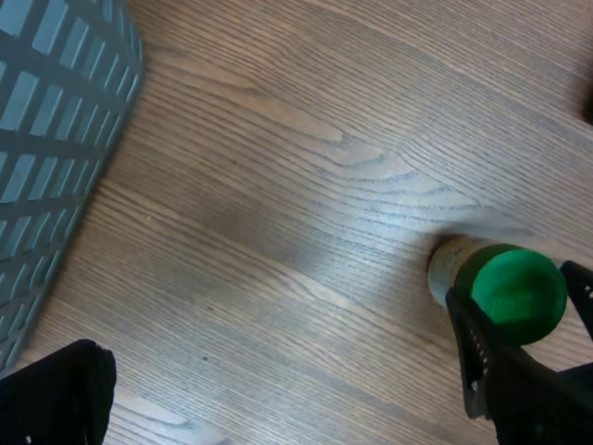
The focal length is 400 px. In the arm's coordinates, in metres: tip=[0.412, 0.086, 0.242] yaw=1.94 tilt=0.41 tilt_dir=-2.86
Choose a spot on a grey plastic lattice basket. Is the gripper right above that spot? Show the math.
Grey plastic lattice basket: pixel (20, 68)
Where the gripper would land: (283, 248)
Error right in the image: about -0.112 m
Error up in the image: about 0.093 m
Image right, in the arm's axes = (cos(yaw), sin(yaw)) = (cos(1.94), sin(1.94)) = (-0.361, 0.933)
Image up, in the arm's axes = (-sin(yaw), cos(yaw)) = (-0.933, -0.361)
Move = error right * image right + error up * image up = -0.112 * (-0.361, 0.933) + 0.093 * (-0.933, -0.361) = (-0.046, -0.138) m
Goal = tip + move = (0.412, 0.086) + (-0.046, -0.138) = (0.366, -0.052) m
Distance to move = sqrt((-0.046)^2 + (-0.138)^2) = 0.145 m
Lined up (within 0.02 m)? 0.145 >= 0.02, so no
